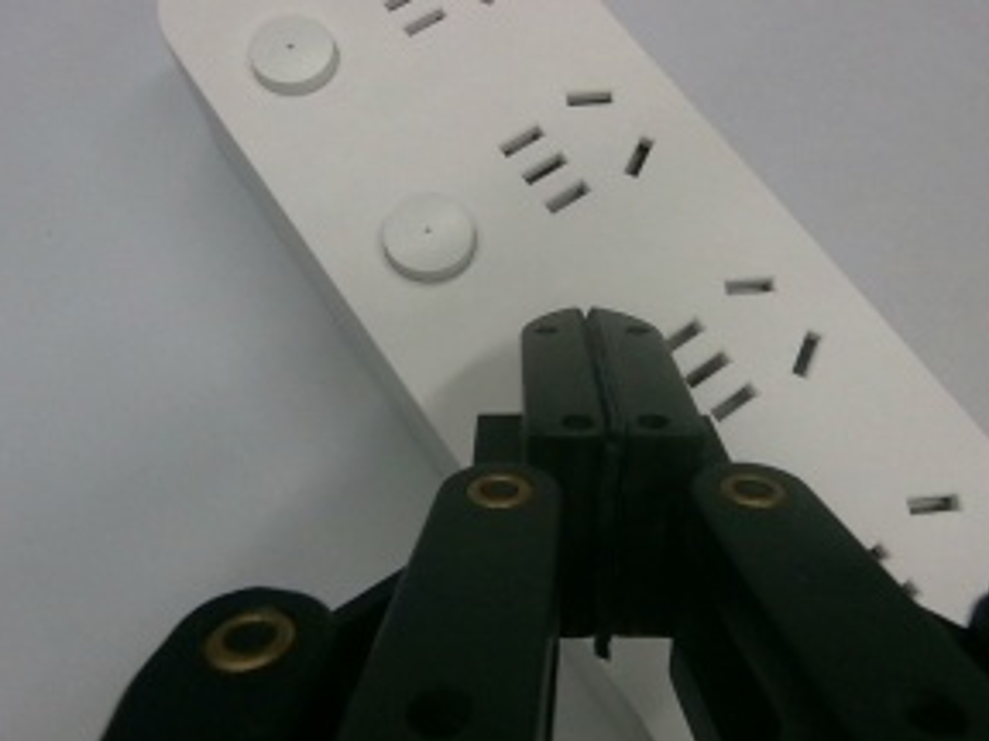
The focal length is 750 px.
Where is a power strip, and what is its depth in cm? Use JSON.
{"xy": [499, 180], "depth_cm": 12.3}
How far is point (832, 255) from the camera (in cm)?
15.5
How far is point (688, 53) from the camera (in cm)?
16.9
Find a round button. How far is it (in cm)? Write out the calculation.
Pixel: (293, 46)
Opposite edges: (252, 56), (338, 56)
Size in pixels = 338 - 252 = 86 px
Physical size ≈ 1.5 cm
Depth = focal length × physical size / size in pixels = 750 × 1.5 / 86 = 13.1 cm
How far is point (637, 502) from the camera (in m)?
0.08
